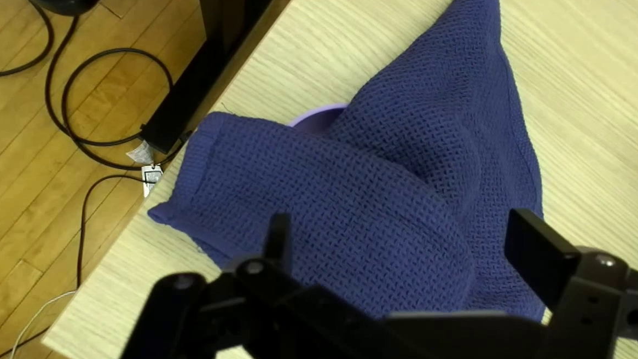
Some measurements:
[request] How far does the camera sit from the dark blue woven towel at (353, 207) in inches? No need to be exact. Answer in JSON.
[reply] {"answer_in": 9}
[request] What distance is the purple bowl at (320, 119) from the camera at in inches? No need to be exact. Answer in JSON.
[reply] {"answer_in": 11}
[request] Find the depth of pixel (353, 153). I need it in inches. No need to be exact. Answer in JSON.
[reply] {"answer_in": 9}
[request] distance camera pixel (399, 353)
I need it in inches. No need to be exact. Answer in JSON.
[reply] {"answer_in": 3}
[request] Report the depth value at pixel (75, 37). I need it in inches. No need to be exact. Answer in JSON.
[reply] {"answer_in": 38}
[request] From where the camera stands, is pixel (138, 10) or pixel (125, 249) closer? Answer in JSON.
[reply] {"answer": "pixel (125, 249)"}
